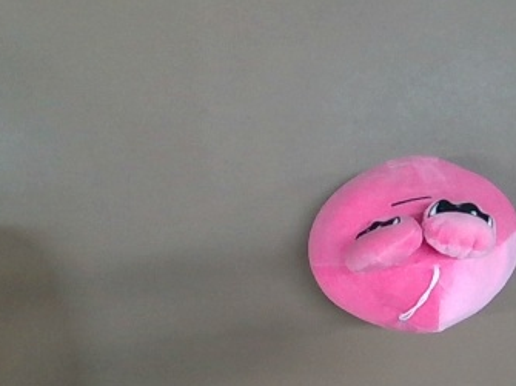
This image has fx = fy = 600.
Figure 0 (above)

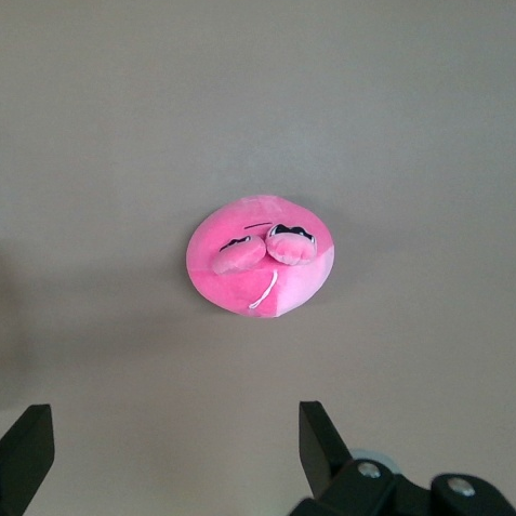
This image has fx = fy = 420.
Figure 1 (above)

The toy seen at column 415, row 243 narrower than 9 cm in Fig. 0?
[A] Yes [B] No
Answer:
[B]
